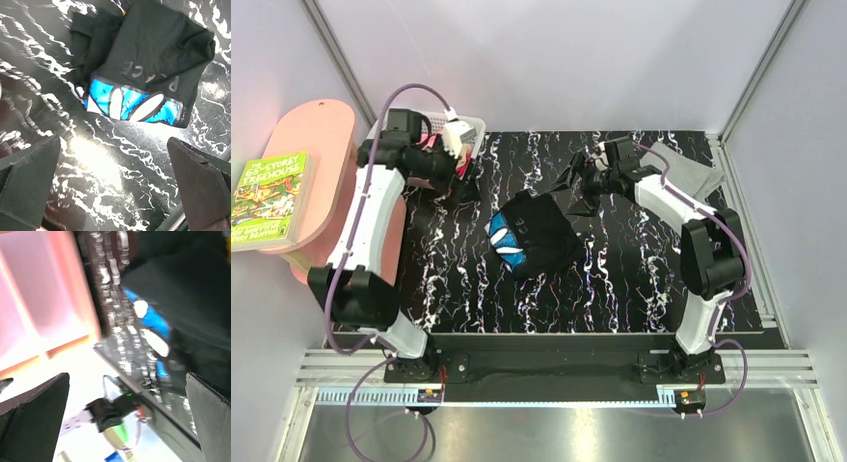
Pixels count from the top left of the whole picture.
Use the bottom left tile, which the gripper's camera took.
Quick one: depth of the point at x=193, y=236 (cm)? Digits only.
22

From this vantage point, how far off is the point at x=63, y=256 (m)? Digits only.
0.59

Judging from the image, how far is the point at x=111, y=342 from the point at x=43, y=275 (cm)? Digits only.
32

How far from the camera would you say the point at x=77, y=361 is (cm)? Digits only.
87

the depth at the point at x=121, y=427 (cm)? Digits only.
96

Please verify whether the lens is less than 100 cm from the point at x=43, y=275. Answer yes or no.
Yes

